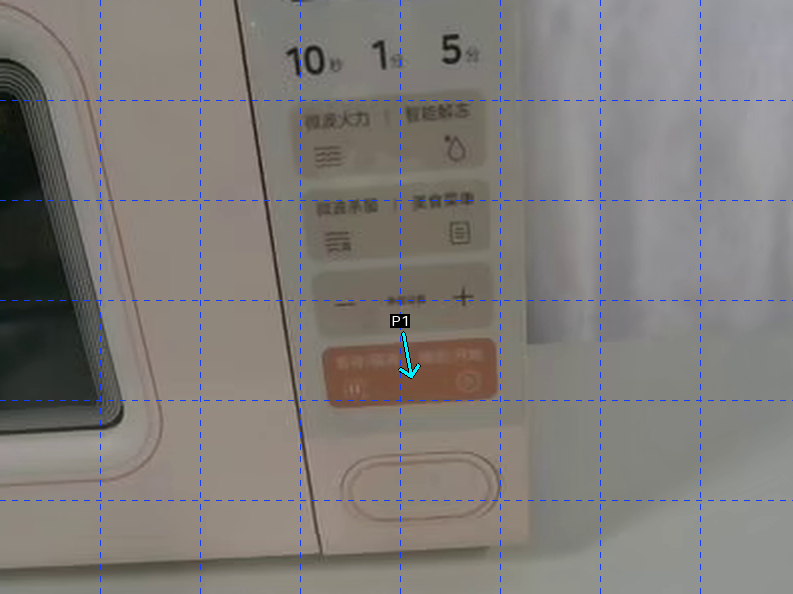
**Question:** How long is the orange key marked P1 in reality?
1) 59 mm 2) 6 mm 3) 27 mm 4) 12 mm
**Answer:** 1)

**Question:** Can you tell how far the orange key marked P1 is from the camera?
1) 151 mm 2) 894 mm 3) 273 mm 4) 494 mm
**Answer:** 3)

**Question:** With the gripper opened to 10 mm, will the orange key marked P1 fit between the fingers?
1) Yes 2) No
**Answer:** 2)

